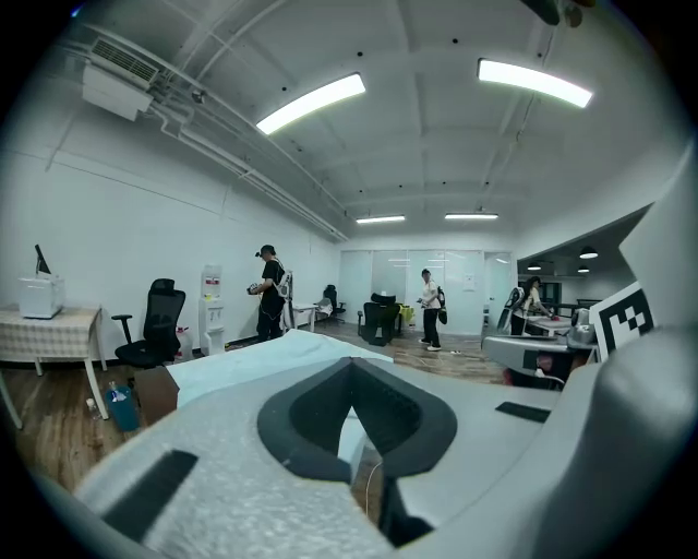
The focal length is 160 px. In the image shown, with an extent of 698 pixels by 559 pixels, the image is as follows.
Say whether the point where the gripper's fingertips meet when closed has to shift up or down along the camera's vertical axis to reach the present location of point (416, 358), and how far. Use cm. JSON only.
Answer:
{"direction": "down", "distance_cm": 134.2}

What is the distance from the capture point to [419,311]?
4330 millimetres

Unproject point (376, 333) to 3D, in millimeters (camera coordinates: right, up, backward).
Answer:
(420, -847, -2339)

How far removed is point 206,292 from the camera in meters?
1.824

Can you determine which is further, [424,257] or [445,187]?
[424,257]

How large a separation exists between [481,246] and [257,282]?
220.37 inches

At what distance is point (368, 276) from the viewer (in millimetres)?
5017

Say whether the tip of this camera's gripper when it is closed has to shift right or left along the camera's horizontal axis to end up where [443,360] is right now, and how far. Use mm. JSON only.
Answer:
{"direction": "right", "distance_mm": 1561}

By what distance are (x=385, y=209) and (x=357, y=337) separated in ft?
12.059

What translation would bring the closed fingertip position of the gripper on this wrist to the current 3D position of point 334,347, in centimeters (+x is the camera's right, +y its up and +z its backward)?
(-9.9, -41.2, -90.9)

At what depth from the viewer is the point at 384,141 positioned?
2.442 meters

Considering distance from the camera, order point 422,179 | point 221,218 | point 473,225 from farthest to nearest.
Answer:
point 473,225
point 422,179
point 221,218

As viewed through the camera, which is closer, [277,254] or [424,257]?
[277,254]

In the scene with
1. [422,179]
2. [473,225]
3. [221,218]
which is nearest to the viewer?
[221,218]

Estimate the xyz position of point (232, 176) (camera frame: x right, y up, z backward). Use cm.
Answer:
(-192.4, 166.6, -217.4)

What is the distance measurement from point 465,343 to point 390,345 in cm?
176.3

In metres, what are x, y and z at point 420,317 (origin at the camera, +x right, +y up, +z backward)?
(2.001, -1.141, -4.298)

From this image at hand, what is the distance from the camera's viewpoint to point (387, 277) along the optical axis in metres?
4.785

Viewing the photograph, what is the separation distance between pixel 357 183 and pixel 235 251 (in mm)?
3118

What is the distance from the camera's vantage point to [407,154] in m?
2.646

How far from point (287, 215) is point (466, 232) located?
477.7cm

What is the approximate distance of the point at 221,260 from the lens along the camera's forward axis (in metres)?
2.181

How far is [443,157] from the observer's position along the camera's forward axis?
8.380 ft

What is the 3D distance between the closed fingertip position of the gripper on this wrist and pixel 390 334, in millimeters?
2466

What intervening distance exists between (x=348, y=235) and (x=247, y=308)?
3802 mm

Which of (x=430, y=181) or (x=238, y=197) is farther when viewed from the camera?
(x=430, y=181)

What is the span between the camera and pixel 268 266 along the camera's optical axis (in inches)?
79.72
